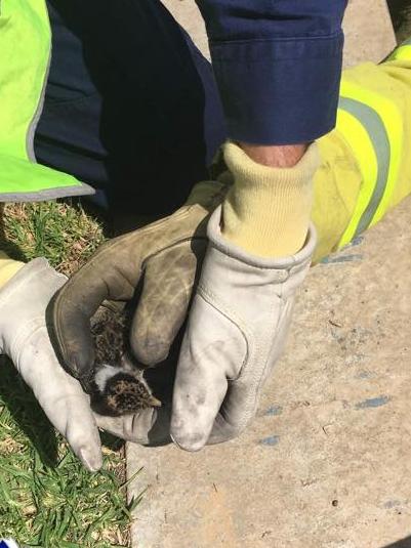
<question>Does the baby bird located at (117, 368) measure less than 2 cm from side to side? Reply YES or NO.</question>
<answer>NO</answer>
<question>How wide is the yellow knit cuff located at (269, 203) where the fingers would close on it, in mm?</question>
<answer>77 mm</answer>
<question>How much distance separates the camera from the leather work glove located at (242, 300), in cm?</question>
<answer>108.3 cm</answer>
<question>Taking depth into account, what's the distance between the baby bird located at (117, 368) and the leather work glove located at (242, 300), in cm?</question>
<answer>16.6 cm</answer>
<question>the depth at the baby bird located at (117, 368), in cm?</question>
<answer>117.9 cm</answer>
